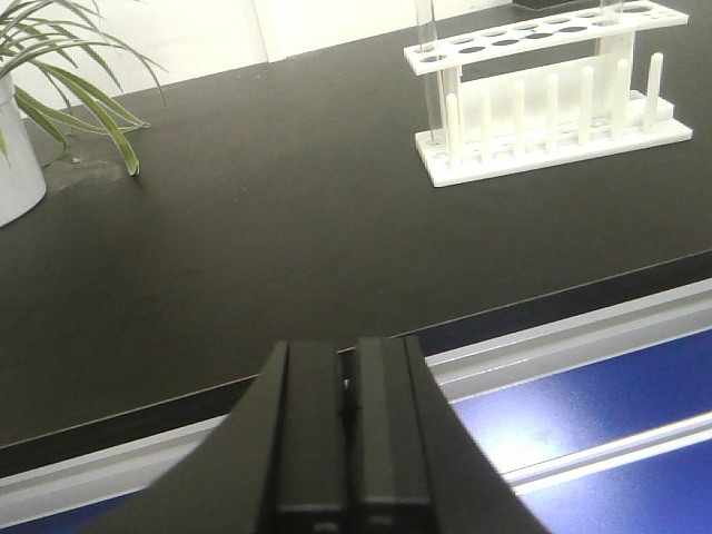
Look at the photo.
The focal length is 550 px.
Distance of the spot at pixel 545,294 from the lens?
Around 341 mm.
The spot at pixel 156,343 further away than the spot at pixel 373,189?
nope
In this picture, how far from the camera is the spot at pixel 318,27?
The spot at pixel 318,27 sits about 941 mm away.
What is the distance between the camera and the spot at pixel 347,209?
It's about 467 mm away.
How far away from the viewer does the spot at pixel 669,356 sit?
Around 376 mm.
